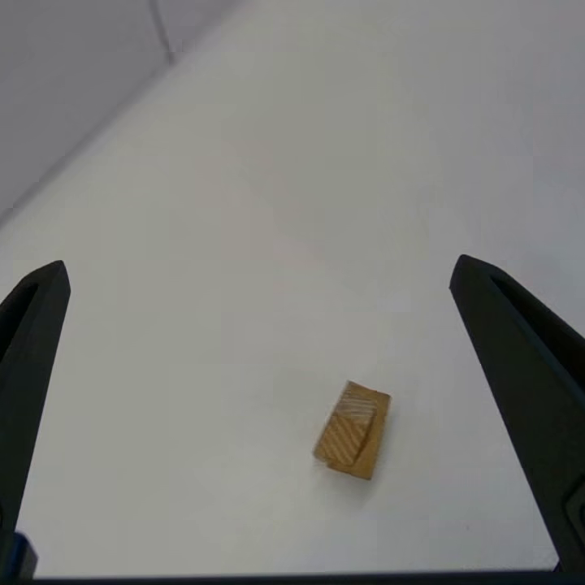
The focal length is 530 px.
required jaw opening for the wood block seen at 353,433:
3.8 cm
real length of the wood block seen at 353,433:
6.0 cm
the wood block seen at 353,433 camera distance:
36.3 cm
